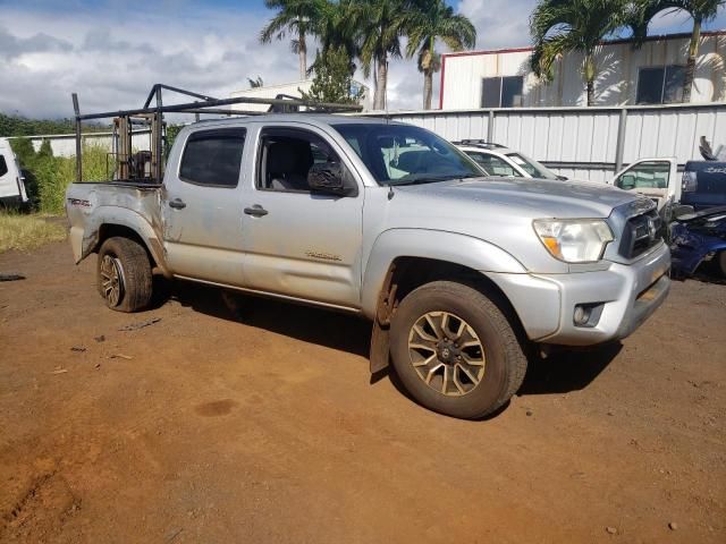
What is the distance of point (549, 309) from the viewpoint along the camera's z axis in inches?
129

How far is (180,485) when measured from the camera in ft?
9.93

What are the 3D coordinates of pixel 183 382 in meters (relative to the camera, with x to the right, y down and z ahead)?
(-1.29, 0.79, 4.34)

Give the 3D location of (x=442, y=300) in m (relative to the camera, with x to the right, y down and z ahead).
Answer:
(0.48, 0.17, 3.62)

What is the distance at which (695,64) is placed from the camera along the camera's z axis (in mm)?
17703

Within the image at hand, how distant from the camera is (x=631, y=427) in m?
3.58

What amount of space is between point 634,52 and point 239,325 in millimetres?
17866

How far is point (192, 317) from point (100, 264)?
1132mm

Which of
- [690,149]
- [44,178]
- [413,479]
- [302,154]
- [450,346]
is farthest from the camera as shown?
[44,178]

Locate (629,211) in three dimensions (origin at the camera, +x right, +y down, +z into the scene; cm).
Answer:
(161, -37, 367)

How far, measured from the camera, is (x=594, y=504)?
9.32 ft

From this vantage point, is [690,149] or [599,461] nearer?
[599,461]

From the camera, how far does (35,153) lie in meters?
22.1

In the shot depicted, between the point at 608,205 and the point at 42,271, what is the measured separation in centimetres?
789

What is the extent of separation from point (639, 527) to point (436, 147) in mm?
3148

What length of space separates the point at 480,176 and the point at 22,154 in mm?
21878

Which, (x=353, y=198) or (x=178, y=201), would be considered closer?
(x=353, y=198)

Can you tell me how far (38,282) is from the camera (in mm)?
7816

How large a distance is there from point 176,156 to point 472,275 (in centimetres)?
302

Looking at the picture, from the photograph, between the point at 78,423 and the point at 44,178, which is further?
the point at 44,178

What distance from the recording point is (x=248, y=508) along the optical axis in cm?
283

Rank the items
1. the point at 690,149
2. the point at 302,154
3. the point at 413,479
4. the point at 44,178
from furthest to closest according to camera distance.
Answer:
the point at 44,178, the point at 690,149, the point at 302,154, the point at 413,479

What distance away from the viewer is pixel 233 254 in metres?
4.83
